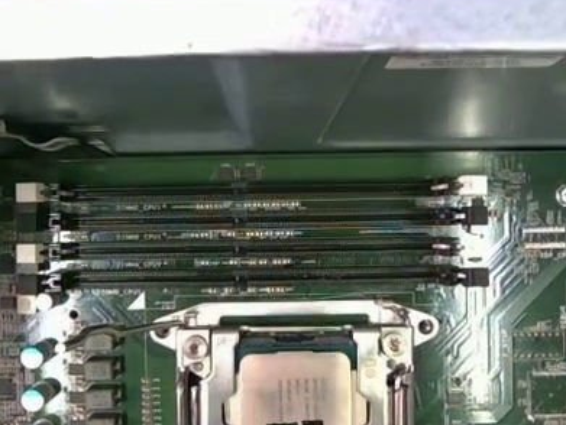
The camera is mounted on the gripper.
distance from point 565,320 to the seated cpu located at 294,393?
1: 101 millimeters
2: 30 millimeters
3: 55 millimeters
1
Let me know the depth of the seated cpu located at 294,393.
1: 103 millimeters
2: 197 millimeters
2
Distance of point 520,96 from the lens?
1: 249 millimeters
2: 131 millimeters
2
